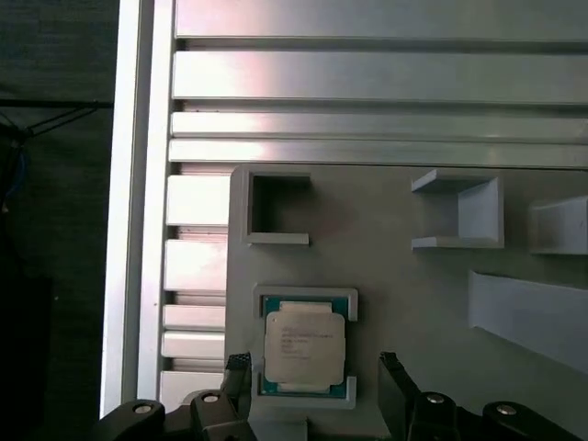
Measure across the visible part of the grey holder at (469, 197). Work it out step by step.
Physical size ≈ 3.6 cm
Edges: (457, 173), (458, 247)
Size in pixels = √((458 - 457)² + (247 - 173)²) = 74 px
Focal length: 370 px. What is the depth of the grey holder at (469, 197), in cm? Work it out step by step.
Distance from the camera = focal length × physical size / size in pixels = 370 × 3.6 / 74 = 18.0 cm
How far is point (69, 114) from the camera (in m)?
1.01
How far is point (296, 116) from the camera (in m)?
0.23
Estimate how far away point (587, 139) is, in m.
0.22
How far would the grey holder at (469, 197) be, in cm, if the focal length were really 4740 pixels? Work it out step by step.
Distance from the camera = focal length × physical size / size in pixels = 4740 × 3.6 / 74 = 230.6 cm
